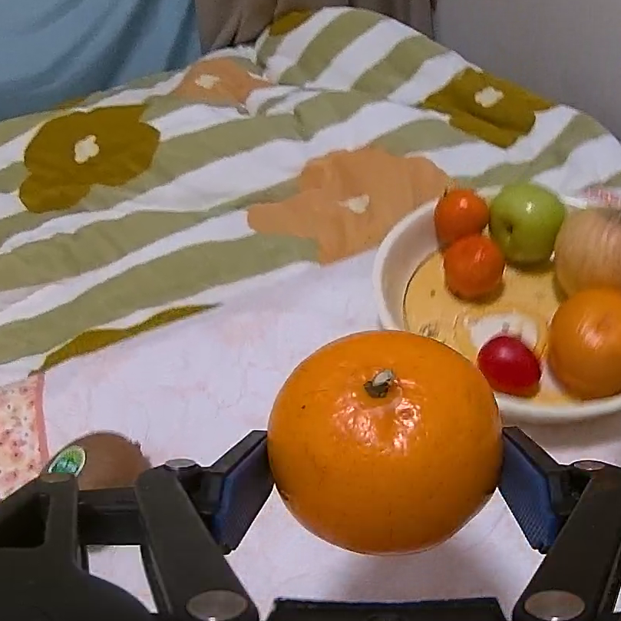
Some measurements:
In the real world, how wide is the large orange at [385, 427]?
A: 1.5 inches B: 2.2 inches
B

The large orange at [385, 427] — depth?
A: 4.8 inches B: 10.3 inches
A

Estimate the true distance between the kiwi at [117, 462] and the green apple at [526, 213].
A: 19.1 inches B: 6.4 inches C: 3.7 inches D: 11.0 inches
D

